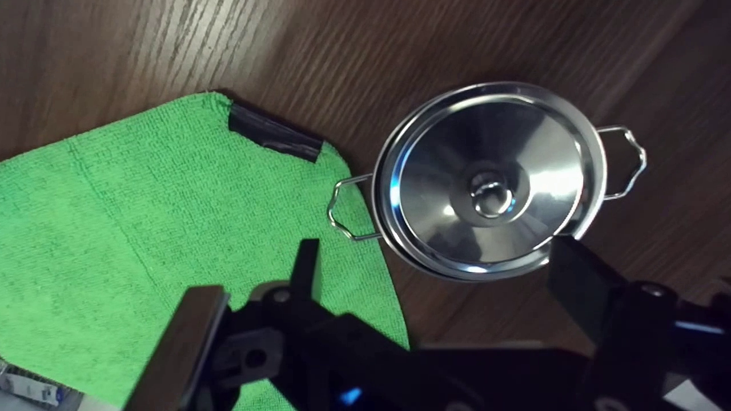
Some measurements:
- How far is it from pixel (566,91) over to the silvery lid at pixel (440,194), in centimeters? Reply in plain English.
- Pixel (566,91) and the silvery lid at pixel (440,194) sit about 7.7 cm from each other.
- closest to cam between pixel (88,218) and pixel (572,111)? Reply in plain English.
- Between pixel (572,111) and pixel (88,218), the nearer to the camera turns out to be pixel (572,111).
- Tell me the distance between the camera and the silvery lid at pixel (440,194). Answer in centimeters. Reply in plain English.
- The distance between the lens and the silvery lid at pixel (440,194) is 20.0 cm.
